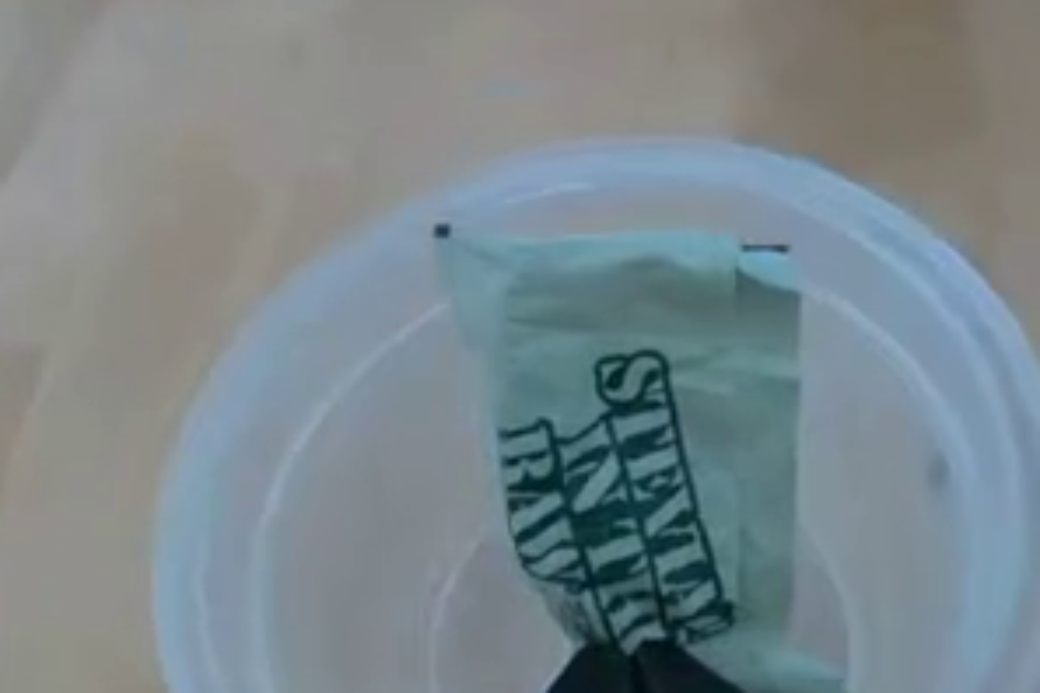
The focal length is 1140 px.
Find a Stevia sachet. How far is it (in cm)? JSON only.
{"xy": [632, 456], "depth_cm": 10.7}
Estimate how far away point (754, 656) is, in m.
0.11
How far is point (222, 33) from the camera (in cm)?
25.9
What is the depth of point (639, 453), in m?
0.11
